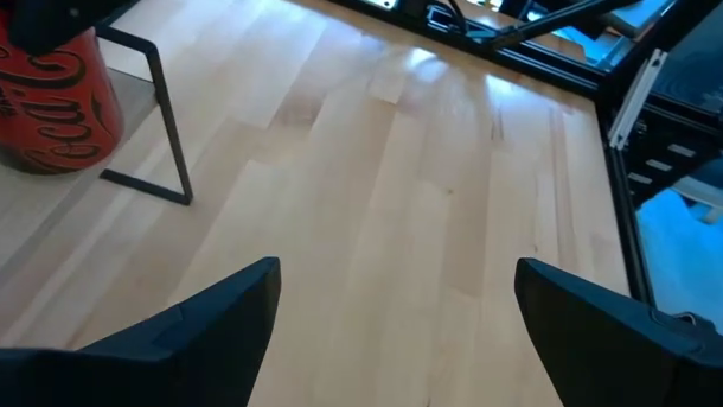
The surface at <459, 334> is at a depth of 37.6 centimetres.
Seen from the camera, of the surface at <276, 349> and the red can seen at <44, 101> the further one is the surface at <276, 349>.
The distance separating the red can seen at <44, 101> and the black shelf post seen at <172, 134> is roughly 12.6 centimetres.
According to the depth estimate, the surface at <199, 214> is 37.9 centimetres from the camera.
